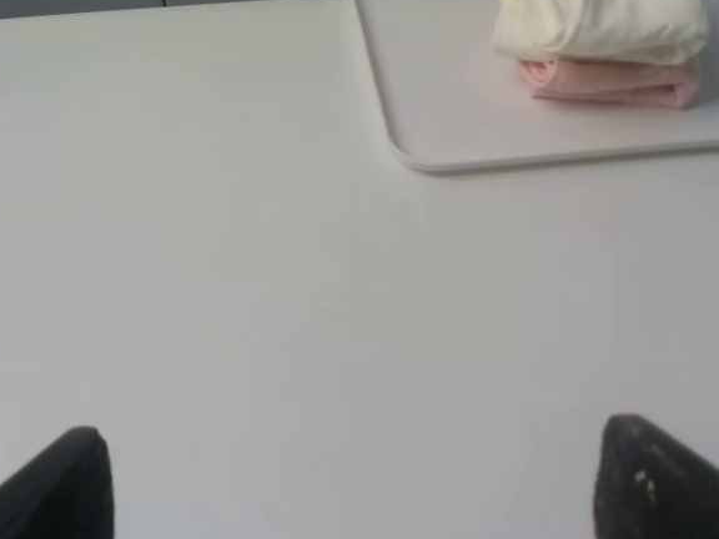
The estimated depth of the pink towel @ column 607, row 79 from the camera is 55 centimetres.
The estimated depth of the cream towel @ column 594, row 5 from the camera is 52 centimetres.
The estimated depth of the tray from the camera is 55 centimetres.
The length of the pink towel @ column 607, row 79 is about 12 centimetres.
